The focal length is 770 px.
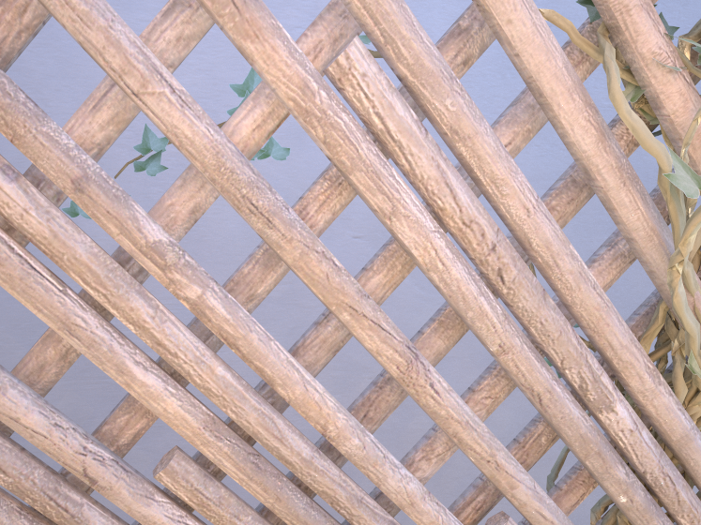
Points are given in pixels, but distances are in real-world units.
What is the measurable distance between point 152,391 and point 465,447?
0.28m

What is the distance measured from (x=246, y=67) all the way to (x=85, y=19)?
4.96ft

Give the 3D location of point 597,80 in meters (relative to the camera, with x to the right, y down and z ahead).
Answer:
(0.62, -0.43, 2.23)

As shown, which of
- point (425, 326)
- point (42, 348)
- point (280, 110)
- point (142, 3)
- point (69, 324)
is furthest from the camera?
point (142, 3)

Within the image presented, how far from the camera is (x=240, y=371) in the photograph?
6.93 ft

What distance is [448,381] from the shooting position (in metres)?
2.21

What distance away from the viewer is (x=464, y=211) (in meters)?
0.68

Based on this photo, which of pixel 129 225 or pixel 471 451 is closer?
pixel 129 225

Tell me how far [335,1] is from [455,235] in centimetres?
19

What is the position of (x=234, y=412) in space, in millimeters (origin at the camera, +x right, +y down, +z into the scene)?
(-96, 116, 637)

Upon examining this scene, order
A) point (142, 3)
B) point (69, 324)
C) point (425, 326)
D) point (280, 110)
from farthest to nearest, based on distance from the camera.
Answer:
point (142, 3), point (425, 326), point (280, 110), point (69, 324)

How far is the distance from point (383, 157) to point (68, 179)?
229mm

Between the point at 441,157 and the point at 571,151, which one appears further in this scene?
the point at 571,151

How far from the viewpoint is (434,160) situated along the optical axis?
2.19 ft

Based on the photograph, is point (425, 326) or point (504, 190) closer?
point (504, 190)

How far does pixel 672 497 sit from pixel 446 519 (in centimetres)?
25

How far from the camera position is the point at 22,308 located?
2023 millimetres

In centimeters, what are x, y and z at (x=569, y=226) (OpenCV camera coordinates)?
(59, -9, 224)

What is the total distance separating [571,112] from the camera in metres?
0.70

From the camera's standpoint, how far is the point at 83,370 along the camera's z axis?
205cm

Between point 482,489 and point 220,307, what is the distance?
0.33 m

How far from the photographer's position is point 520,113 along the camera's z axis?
755 millimetres

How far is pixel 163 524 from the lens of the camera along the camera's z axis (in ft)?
2.04
